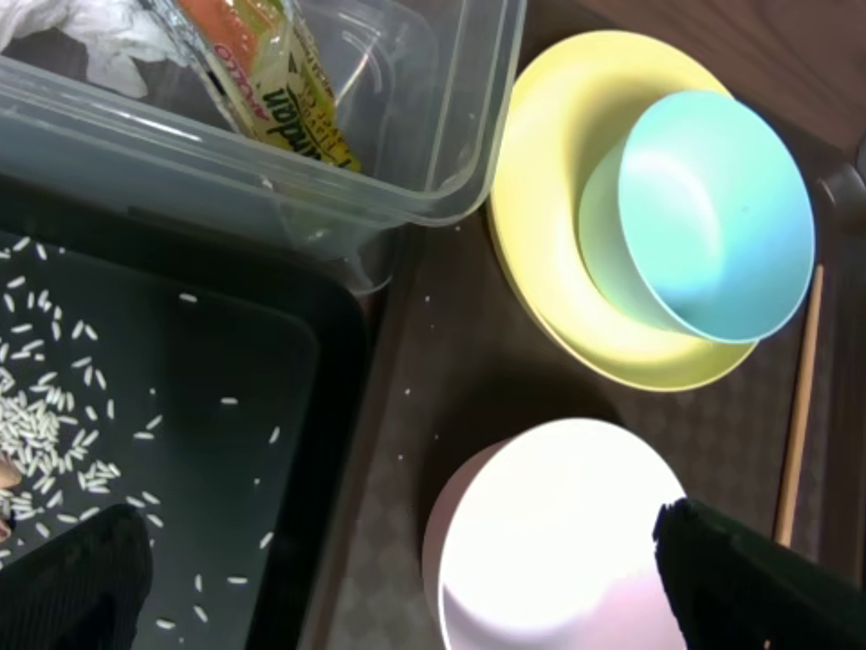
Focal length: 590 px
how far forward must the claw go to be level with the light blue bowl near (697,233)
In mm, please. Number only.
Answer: 238
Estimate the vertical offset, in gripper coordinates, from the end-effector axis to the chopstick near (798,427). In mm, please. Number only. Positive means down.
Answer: +124
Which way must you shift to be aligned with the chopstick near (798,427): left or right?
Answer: right
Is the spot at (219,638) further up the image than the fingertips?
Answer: no
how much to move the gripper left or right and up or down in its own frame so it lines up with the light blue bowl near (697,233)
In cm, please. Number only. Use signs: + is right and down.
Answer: [+16, +2]
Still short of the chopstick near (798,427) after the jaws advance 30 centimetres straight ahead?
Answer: no
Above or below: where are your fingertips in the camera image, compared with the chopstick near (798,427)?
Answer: below
